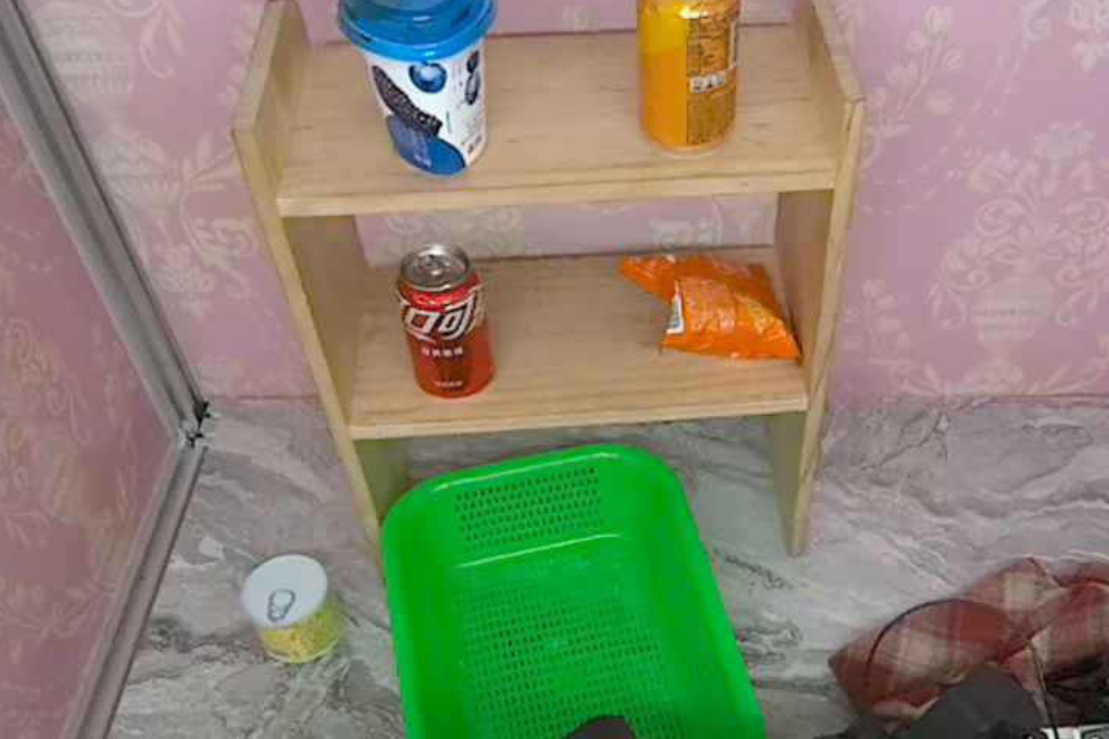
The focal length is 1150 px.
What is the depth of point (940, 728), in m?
0.73
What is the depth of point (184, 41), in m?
0.95
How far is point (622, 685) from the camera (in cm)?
100.6
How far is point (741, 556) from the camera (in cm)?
110.6
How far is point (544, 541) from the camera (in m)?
1.10
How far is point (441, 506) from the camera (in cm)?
104.3
